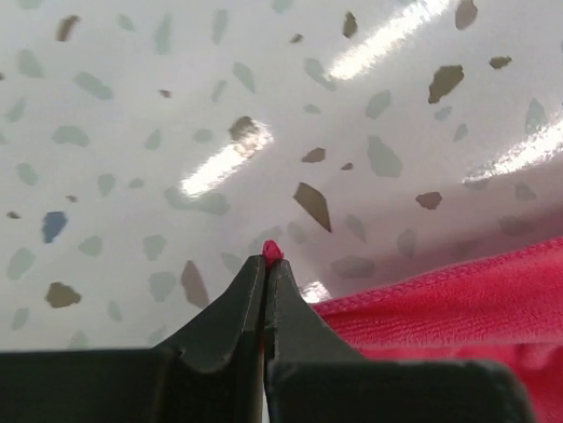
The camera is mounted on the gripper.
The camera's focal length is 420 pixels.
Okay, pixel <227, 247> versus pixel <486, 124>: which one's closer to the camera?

pixel <486, 124>

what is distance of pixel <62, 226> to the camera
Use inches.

8.5

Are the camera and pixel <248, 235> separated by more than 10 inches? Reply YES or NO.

NO.

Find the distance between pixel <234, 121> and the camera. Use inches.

7.6

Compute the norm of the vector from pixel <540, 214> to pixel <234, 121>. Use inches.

5.7

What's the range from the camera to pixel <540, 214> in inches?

7.3

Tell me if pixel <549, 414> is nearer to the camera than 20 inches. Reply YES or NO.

YES.

